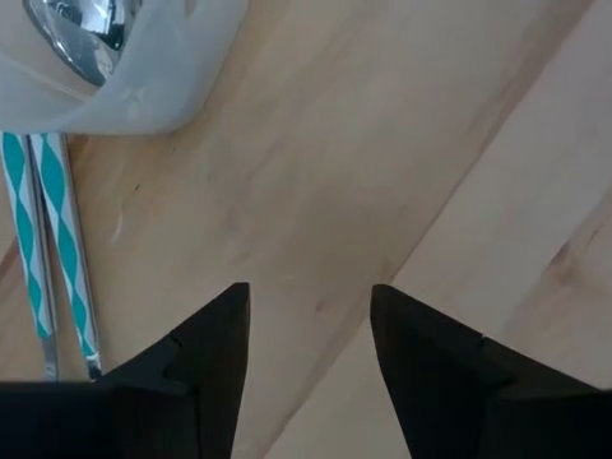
Input: If I'm looking through this camera, how far away is the teal-striped spoons at column 28, row 232? Answer in a sentence.
Output: Its depth is about 15.7cm.
Input: How far does the surface at column 151, row 145 lie from the point of view of this shot? Tell me briefly.
Output: Approximately 15.8cm.
Input: Compared with the surface at column 199, row 370, is the surface at column 537, row 26 farther from the camera? (yes/no)
Output: yes
Input: Are the camera and the surface at column 476, row 87 less than 20cm apart? (yes/no)
Output: yes
Input: More than 7cm between the camera and the surface at column 4, row 361? (yes/no)
Output: yes
Input: Report the depth value at the surface at column 508, row 208. Tell me briefly.
Output: Roughly 16.4cm from the viewpoint.
